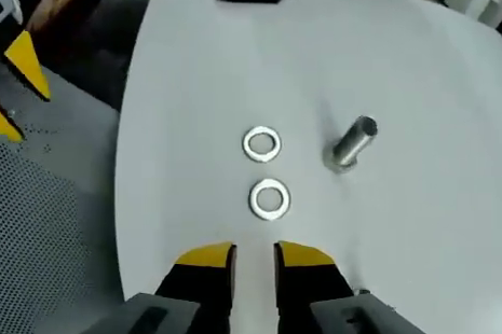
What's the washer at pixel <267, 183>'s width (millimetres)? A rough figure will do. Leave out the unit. 34
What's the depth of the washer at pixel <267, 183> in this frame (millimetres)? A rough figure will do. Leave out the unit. 196
